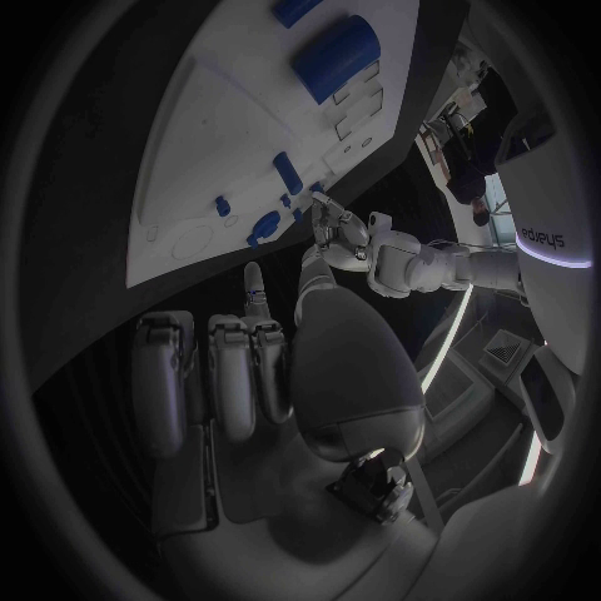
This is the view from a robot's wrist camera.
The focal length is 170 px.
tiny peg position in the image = (222, 204)
